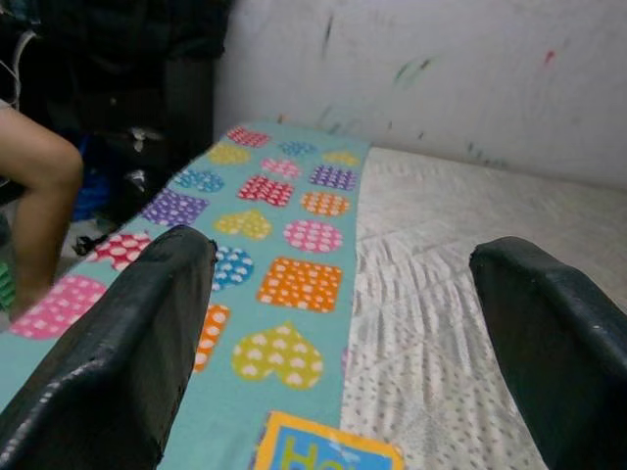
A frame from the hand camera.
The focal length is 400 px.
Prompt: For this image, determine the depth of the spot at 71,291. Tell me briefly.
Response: The estimated depth of the spot at 71,291 from the camera is 0.605 m.

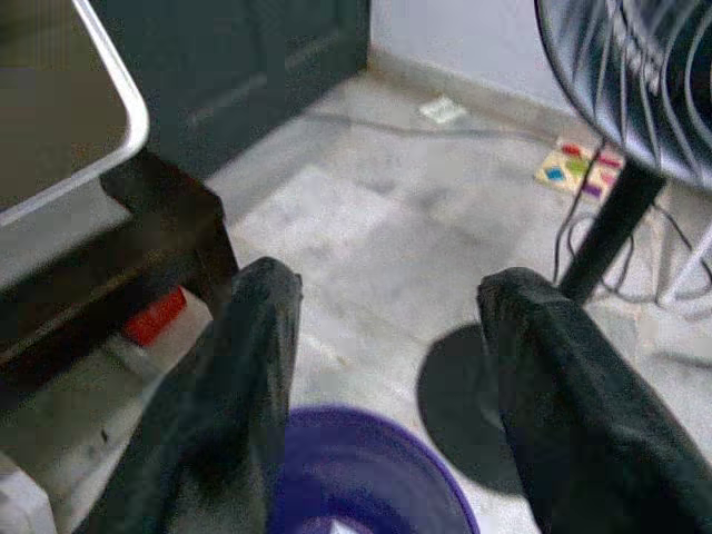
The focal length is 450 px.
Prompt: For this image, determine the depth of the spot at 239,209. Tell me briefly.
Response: The estimated depth of the spot at 239,209 from the camera is 1.017 m.

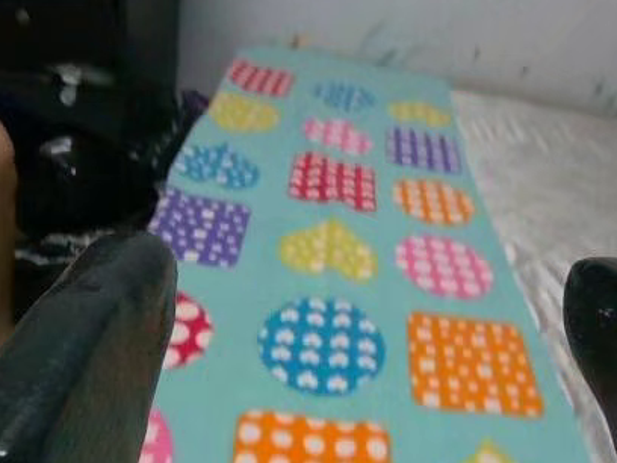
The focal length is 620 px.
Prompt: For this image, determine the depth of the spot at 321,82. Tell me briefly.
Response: The estimated depth of the spot at 321,82 from the camera is 1.193 m.

